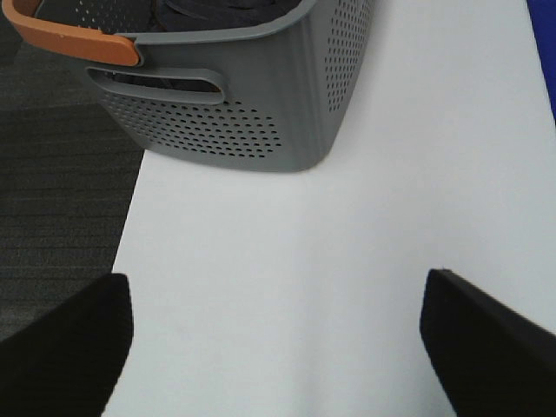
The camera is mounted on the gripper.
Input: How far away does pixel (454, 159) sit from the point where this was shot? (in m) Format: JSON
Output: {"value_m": 0.410}
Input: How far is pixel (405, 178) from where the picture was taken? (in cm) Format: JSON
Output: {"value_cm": 40.9}
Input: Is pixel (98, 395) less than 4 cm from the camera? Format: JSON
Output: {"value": false}
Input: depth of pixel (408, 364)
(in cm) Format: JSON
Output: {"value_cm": 33.0}
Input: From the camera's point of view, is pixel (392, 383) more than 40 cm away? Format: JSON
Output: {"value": false}
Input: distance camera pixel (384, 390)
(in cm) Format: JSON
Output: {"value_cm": 32.5}
